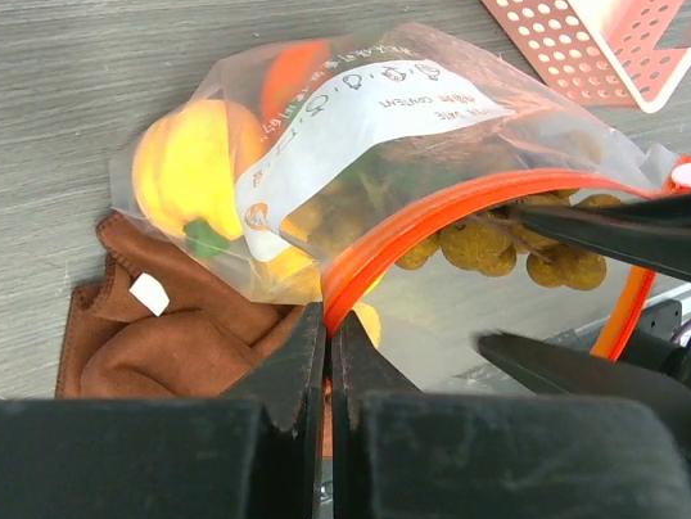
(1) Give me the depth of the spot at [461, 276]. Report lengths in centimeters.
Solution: 44.4 cm.
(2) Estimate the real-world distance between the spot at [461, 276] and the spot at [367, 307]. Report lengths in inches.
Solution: 3.7 in.
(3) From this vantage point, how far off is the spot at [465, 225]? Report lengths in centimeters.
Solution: 21.2 cm.
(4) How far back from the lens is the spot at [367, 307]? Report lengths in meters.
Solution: 0.407 m.
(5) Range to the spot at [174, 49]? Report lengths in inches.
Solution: 12.1 in.
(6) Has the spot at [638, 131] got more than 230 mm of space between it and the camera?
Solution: Yes.
